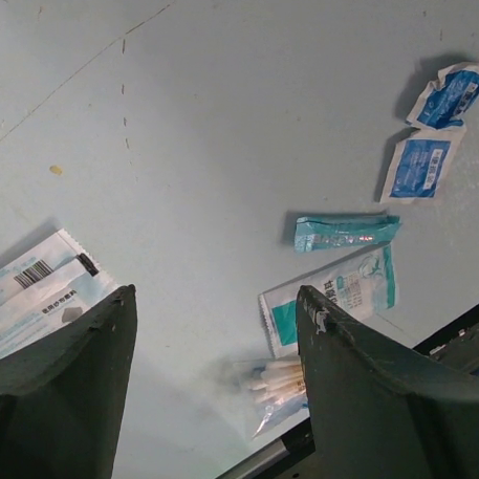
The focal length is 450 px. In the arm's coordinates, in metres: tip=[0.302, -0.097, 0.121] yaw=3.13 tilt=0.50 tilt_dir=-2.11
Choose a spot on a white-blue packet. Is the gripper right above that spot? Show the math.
White-blue packet: pixel (427, 151)
Where the gripper would land: (162, 189)
Gap right in the image ≈ 0.167 m
Gap up in the image ≈ 0.009 m
Image right, in the arm's axes = (cos(yaw), sin(yaw)) = (cos(3.13), sin(3.13)) = (-1.000, 0.012)
Image up, in the arm's axes = (-sin(yaw), cos(yaw)) = (-0.012, -1.000)
Move = gap right × image right + gap up × image up = 0.167 × (-1.000, 0.012) + 0.009 × (-0.012, -1.000) = (-0.167, -0.007) m
New position = tip + move = (0.302, -0.097) + (-0.167, -0.007) = (0.135, -0.104) m
Length of the move = √((-0.167)² + (-0.007)²) = 0.167 m
Lined up (within 0.02 m)? 0.167 ≥ 0.02, so no
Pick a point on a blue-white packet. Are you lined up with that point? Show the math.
Blue-white packet: pixel (449, 96)
Where the gripper would land: (162, 189)
Gap right in the image ≈ 0.172 m
Gap up in the image ≈ 0.042 m
Image right, in the arm's axes = (cos(yaw), sin(yaw)) = (cos(3.13), sin(3.13)) = (-1.000, 0.012)
Image up, in the arm's axes = (-sin(yaw), cos(yaw)) = (-0.012, -1.000)
Move = gap right × image right + gap up × image up = 0.172 × (-1.000, 0.012) + 0.042 × (-0.012, -1.000) = (-0.173, -0.040) m
New position = tip + move = (0.302, -0.097) + (-0.173, -0.040) = (0.129, -0.137) m
Length of the move = √((-0.173)² + (-0.040)²) = 0.178 m
Lined up (within 0.02 m)? 0.178 ≥ 0.02, so no
